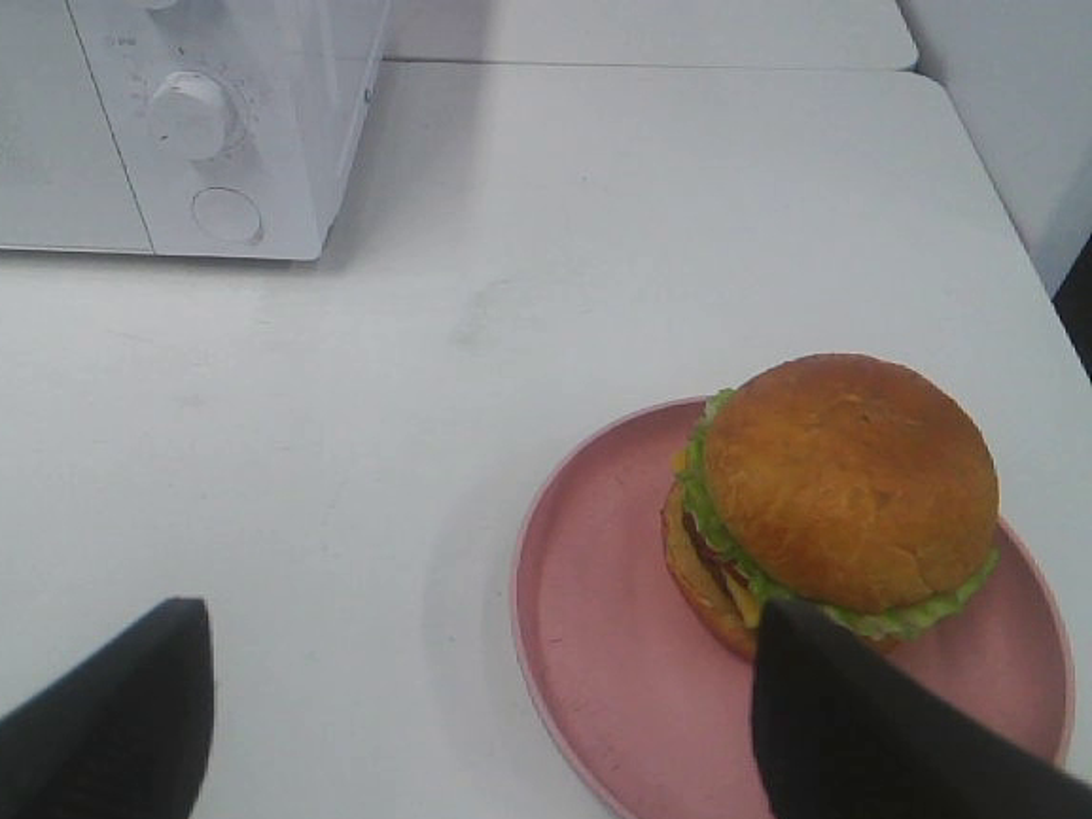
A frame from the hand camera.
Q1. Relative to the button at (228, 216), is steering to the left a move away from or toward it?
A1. Toward.

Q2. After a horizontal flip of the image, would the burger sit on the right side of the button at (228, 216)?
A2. No.

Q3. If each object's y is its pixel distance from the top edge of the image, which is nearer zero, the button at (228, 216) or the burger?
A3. The button.

